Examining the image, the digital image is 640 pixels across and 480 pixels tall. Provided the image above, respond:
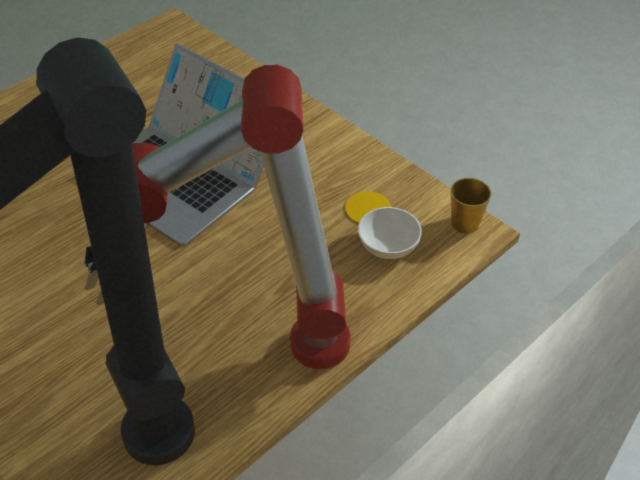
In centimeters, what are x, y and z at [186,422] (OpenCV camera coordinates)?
(-22.6, 31.0, 149.2)

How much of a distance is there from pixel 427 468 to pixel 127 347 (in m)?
0.539

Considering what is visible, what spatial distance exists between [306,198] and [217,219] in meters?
0.566

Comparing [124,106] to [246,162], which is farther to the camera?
[246,162]

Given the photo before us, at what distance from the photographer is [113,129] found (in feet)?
3.182

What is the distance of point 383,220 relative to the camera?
1.834m

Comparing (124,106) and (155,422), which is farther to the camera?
(155,422)

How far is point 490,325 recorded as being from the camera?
2658mm

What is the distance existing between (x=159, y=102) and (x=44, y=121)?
3.595 feet

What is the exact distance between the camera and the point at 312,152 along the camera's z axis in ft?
6.595

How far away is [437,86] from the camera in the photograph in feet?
11.311

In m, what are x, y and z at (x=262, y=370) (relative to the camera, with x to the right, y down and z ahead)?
(-0.105, 0.238, 1.606)

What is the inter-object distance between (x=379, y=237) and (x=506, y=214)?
1.259 m

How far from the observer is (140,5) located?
12.527 ft

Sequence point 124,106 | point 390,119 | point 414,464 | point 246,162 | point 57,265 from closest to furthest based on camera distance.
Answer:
point 414,464, point 124,106, point 57,265, point 246,162, point 390,119

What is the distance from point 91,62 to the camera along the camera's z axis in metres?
0.957

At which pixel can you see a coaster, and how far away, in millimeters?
(364, 204), 1892 millimeters

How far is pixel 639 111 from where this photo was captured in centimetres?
335.2
